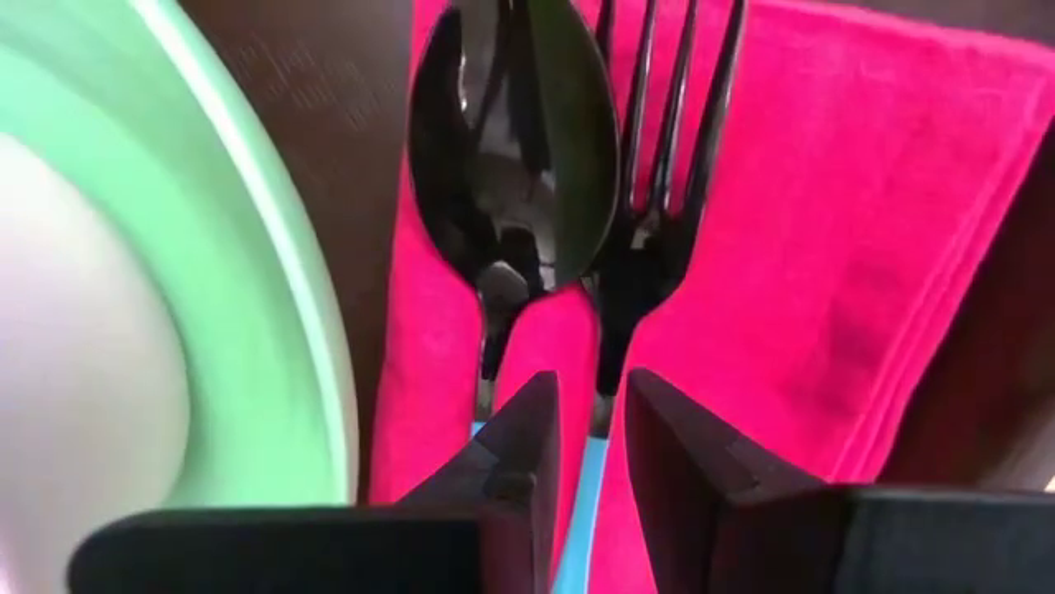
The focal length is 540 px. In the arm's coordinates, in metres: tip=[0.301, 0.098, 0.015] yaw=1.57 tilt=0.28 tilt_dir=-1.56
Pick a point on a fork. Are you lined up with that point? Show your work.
Fork: pixel (638, 271)
Going straight down, the gripper lands at: (600, 355)
Offset right in the picture ≈ 0.007 m
Offset up in the picture ≈ 0.021 m
Picture right, in the arm's axes = (cos(yaw), sin(yaw)) = (cos(1.57), sin(1.57)) = (0.001, 1.000)
Picture up, in the arm's axes = (-sin(yaw), cos(yaw)) = (-1.000, 0.001)
Move = offset right · picture right + offset up · picture up = 0.007 · (0.001, 1.000) + 0.021 · (-1.000, 0.001) = (-0.021, 0.007) m
Target = tip + move = (0.301, 0.098) + (-0.021, 0.007) = (0.280, 0.105) m
Length of the move = √((-0.021)² + 0.007²) = 0.022 m
Lined up (within 0.02 m)? 0.022 ≥ 0.02, so no
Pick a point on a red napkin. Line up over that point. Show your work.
Red napkin: pixel (892, 113)
Going straight down, the gripper lands at: (600, 355)
Offset right in the picture ≈ 0.049 m
Offset up in the picture ≈ 0.054 m
Picture right, in the arm's axes = (cos(yaw), sin(yaw)) = (cos(1.57), sin(1.57)) = (0.001, 1.000)
Picture up, in the arm's axes = (-sin(yaw), cos(yaw)) = (-1.000, 0.001)
Move = offset right · picture right + offset up · picture up = 0.049 · (0.001, 1.000) + 0.054 · (-1.000, 0.001) = (-0.054, 0.049) m
Target = tip + move = (0.301, 0.098) + (-0.054, 0.049) = (0.247, 0.147) m
Length of the move = √((-0.054)² + 0.049²) = 0.073 m
Lined up to begin with (within 0.02 m)? 0.073 ≥ 0.02, so no
